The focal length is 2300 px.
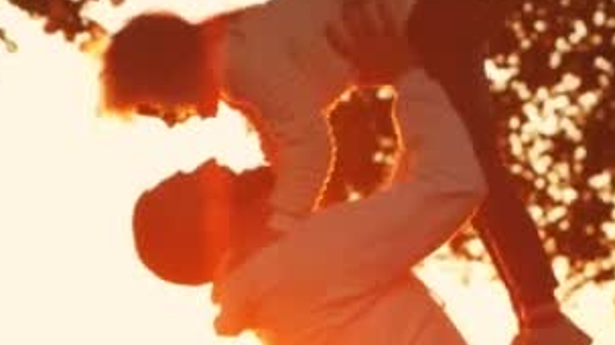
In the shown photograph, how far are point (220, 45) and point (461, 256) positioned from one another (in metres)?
17.4

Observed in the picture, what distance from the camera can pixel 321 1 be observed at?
5518mm

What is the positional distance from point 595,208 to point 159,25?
16505 mm

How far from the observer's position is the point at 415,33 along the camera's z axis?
17.4 ft

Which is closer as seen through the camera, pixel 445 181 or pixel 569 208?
pixel 445 181

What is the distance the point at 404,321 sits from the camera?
192 inches

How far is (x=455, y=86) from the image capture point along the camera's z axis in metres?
5.42

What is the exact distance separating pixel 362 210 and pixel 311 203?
650 mm

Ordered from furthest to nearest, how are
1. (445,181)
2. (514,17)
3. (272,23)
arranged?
(514,17), (272,23), (445,181)

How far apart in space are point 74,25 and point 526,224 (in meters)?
11.6

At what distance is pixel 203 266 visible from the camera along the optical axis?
16.7 feet

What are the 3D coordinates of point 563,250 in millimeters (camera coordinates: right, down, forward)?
(2445, 747, 21941)

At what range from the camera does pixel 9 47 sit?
1667cm

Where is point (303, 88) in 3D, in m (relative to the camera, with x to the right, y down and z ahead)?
(-0.01, -0.21, 5.84)

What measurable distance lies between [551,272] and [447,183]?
0.86 meters

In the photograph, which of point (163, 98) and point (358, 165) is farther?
point (358, 165)

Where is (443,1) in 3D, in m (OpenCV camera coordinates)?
(0.32, -0.41, 5.46)

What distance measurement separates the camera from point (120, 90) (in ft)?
18.5

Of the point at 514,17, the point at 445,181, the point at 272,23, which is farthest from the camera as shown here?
the point at 514,17

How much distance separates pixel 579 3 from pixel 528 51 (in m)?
0.83

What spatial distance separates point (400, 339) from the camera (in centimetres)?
486

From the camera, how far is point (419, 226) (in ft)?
15.9
